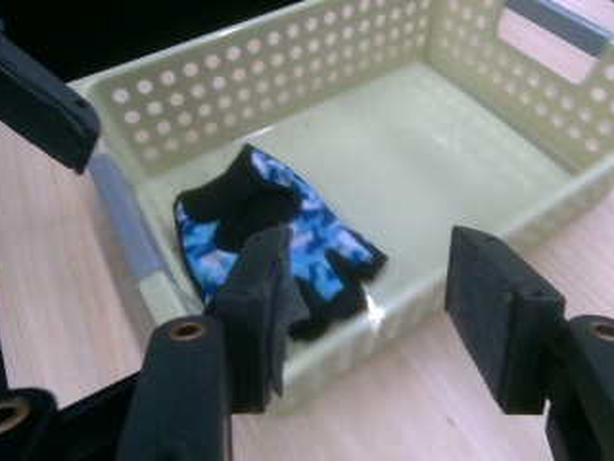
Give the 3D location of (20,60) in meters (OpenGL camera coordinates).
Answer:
(-0.086, 0.051, -0.130)

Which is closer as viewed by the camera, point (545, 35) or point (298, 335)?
point (298, 335)

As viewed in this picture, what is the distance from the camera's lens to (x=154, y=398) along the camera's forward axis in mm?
56

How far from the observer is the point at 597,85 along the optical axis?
251mm

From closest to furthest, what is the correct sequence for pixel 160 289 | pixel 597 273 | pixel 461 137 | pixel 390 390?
pixel 160 289 < pixel 390 390 < pixel 597 273 < pixel 461 137

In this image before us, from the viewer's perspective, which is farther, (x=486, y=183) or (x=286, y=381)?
(x=486, y=183)

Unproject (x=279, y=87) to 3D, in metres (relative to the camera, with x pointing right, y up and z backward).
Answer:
(-0.020, 0.107, -0.313)

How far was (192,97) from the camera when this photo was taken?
282 millimetres

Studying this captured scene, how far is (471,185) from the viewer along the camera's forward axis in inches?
11.20

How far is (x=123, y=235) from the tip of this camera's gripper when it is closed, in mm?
115

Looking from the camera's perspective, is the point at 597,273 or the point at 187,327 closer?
the point at 187,327

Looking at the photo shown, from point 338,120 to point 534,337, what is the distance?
28.1cm

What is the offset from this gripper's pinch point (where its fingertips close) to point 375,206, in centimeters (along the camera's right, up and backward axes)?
(3.1, 2.3, -16.9)

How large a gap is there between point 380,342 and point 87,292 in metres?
0.18

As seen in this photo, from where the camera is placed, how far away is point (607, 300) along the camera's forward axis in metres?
0.23

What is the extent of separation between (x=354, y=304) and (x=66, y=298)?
0.17 m

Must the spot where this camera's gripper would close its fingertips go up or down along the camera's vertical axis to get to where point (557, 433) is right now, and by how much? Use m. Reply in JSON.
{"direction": "down", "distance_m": 0.027}

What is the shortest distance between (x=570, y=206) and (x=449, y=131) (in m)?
0.12

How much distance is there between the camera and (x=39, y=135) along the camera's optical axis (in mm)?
144

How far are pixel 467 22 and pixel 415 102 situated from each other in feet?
0.23

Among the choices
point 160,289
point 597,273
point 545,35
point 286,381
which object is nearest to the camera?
point 286,381

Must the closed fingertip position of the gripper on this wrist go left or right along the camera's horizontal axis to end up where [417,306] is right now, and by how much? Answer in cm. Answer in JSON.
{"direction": "right", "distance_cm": 3.5}

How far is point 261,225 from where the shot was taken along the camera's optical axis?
0.798 ft

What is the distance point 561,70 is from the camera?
35.0cm

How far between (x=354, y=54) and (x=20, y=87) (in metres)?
0.25

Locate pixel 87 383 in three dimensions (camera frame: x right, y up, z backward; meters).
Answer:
(-0.117, -0.082, -0.230)

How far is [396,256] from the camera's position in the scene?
258 millimetres
